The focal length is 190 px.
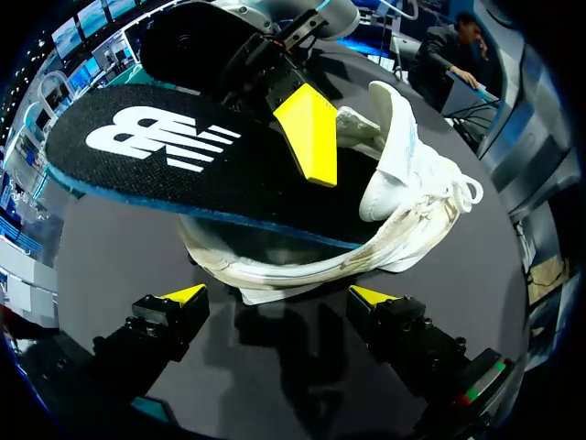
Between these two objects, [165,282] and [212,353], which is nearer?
[212,353]

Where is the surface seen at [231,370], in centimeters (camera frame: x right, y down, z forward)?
(-5.5, 15.0, 14.3)

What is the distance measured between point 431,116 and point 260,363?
49.7 centimetres

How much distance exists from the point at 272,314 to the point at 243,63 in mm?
203

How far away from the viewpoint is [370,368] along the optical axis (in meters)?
0.135

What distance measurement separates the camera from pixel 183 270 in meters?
0.190

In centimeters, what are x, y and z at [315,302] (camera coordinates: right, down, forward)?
(2.7, 7.8, 17.0)

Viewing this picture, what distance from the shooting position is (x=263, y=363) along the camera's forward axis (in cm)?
14.7

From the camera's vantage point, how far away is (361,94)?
1.002ft

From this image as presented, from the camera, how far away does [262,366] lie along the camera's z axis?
0.146 m

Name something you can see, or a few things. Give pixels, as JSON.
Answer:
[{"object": "black insole", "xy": [183, 155]}]

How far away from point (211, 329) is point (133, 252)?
0.156m

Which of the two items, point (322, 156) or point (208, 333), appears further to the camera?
point (208, 333)

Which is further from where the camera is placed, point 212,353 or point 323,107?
point 212,353

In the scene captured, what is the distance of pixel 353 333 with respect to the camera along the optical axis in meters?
0.154

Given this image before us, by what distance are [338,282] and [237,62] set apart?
0.200 metres

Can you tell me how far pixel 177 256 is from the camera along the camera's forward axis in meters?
0.198

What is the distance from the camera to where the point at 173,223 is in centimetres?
21.6
